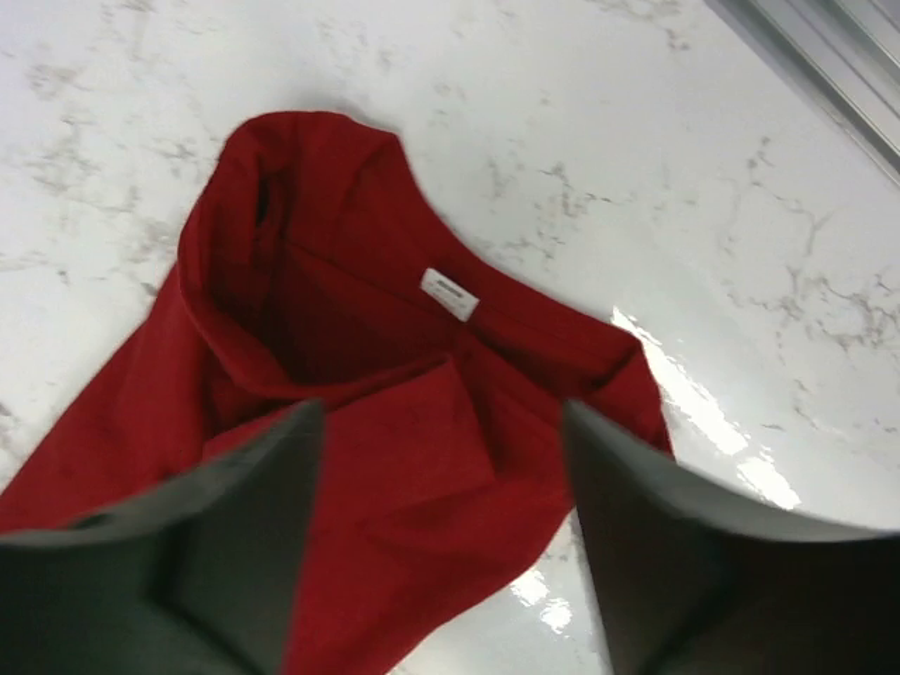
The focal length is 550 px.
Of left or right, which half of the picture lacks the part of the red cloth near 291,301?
right
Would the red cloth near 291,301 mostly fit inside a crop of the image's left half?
yes
